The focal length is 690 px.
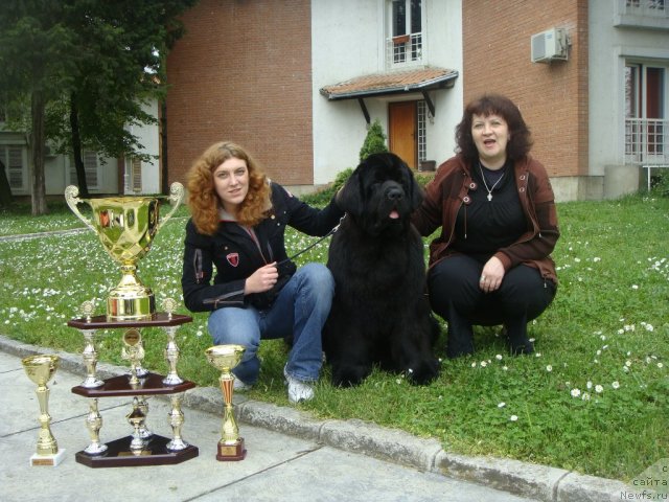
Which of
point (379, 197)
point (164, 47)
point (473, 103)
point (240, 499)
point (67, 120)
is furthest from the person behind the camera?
point (67, 120)

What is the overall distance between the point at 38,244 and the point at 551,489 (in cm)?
1145

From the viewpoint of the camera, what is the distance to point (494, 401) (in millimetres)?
3375

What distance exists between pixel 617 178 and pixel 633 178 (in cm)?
34

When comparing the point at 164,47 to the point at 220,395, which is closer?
the point at 220,395

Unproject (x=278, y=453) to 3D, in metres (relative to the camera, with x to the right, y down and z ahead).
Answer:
(-0.26, 0.94, 3.20)

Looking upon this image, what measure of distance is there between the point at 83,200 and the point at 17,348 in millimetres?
2431

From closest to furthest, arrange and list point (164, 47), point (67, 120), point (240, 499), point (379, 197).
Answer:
point (240, 499)
point (379, 197)
point (164, 47)
point (67, 120)

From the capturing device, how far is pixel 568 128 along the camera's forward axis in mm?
14828

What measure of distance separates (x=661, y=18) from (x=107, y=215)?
15.2 meters

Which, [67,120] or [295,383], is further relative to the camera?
[67,120]

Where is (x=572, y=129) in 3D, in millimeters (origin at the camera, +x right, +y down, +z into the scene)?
(5066, -2594, 14727)

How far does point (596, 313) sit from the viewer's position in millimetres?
5066

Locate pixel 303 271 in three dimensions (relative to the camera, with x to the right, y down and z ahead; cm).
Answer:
(-17, 11, 373)

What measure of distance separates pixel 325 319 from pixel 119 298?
1.16 metres

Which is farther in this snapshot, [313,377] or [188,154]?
[188,154]

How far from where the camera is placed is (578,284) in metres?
5.97

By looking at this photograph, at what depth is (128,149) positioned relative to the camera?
26.5 meters

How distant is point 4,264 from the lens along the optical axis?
984 cm

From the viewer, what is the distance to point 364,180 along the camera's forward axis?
11.9 ft

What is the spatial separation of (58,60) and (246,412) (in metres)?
17.0

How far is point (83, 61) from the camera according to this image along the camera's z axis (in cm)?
1881

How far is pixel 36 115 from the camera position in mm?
20875
